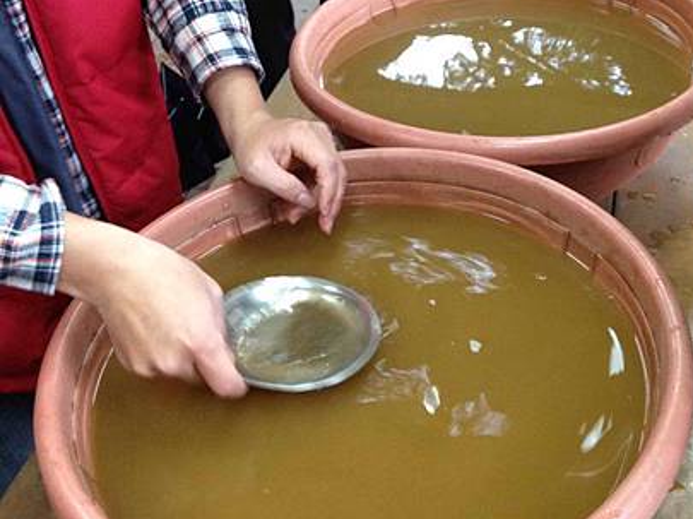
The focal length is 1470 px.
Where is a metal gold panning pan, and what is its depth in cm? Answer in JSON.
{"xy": [300, 333], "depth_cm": 144.0}
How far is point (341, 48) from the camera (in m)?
1.820
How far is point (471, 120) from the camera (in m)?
1.668
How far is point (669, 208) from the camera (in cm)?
169.6
